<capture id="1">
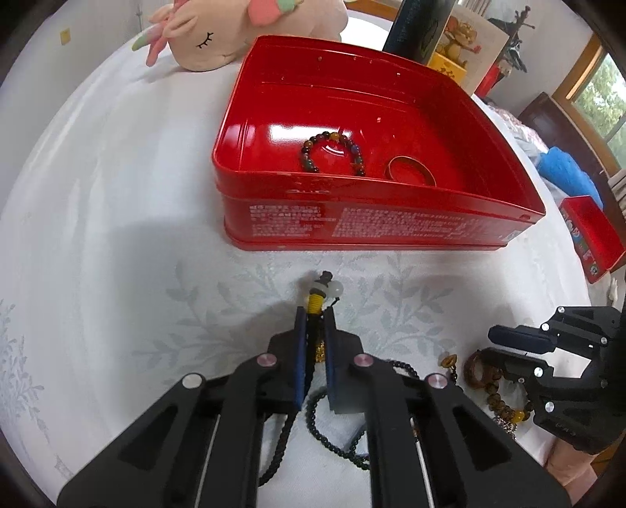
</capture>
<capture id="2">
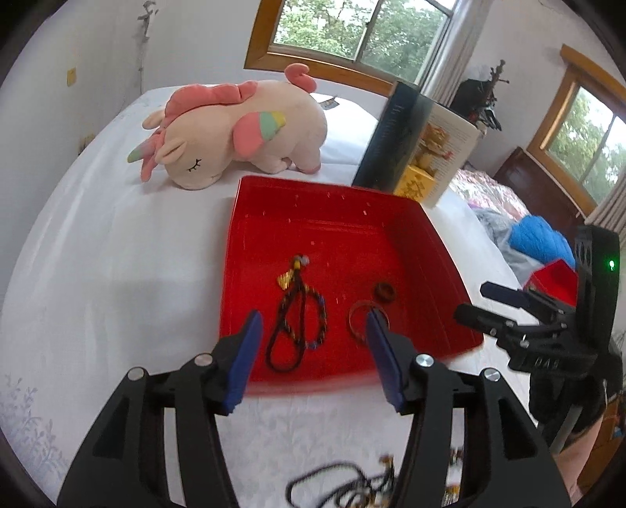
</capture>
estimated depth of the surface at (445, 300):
0.258 m.
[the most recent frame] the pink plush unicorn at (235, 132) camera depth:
0.265 m.
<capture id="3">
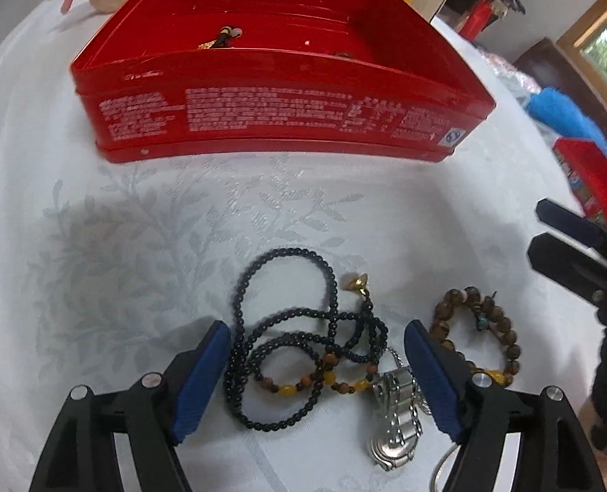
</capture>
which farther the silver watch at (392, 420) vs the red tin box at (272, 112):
The red tin box.
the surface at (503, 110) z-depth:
0.292 m.
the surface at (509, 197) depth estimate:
0.207 m.
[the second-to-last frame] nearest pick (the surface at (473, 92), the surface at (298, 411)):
The surface at (298, 411).
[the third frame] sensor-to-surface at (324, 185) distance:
0.156 m.
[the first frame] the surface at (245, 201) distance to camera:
0.099 m.
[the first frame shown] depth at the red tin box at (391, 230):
0.134 m.
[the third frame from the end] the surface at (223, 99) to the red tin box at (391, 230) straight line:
0.222 m.
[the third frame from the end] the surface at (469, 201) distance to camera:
0.110 m.
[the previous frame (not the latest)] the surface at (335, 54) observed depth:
1.341 m.
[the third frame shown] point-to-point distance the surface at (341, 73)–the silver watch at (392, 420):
0.160 m.
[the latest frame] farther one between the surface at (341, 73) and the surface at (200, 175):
The surface at (200, 175).
